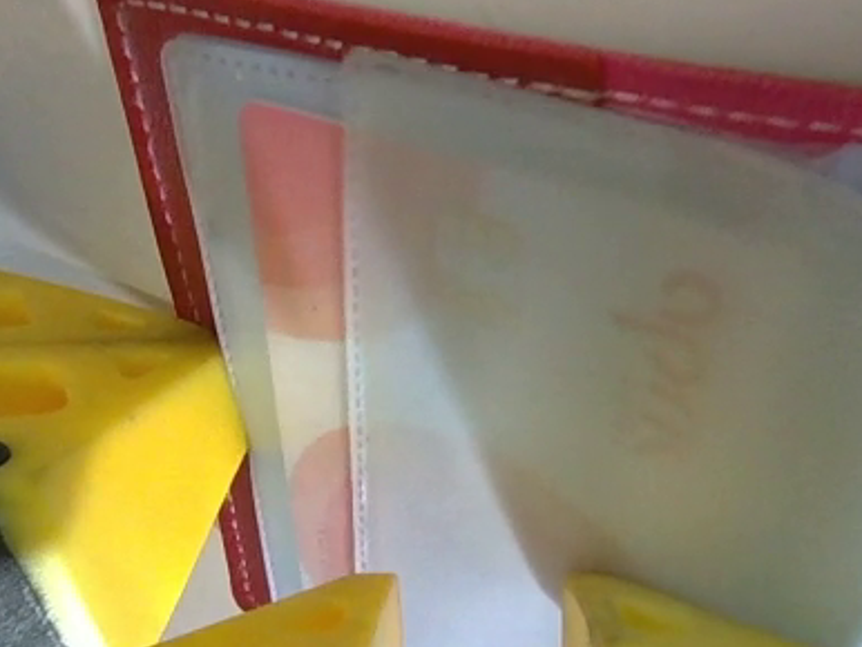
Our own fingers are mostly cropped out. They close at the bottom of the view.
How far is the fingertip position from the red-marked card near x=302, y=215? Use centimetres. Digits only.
4.7
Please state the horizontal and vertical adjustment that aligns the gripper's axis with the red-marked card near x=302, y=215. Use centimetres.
1.9 to the left, then 4.0 up
